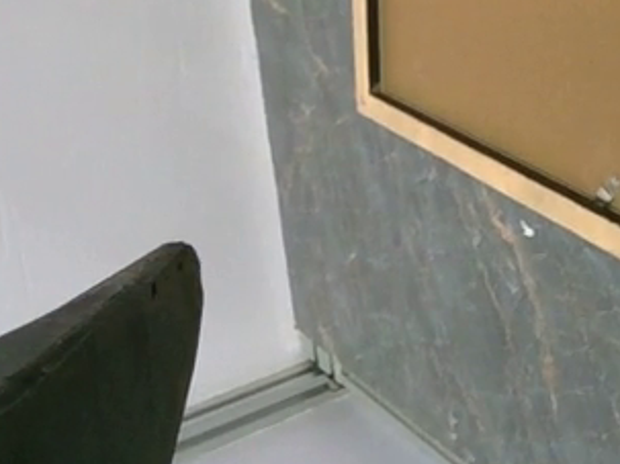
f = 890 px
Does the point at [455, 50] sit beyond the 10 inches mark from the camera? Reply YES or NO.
YES

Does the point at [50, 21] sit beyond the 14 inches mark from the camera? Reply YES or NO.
YES

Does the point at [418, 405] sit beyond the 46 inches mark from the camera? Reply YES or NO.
NO

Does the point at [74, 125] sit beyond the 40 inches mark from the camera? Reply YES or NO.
NO

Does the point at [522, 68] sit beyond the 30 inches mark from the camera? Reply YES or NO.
NO

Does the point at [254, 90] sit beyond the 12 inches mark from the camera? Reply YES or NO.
YES

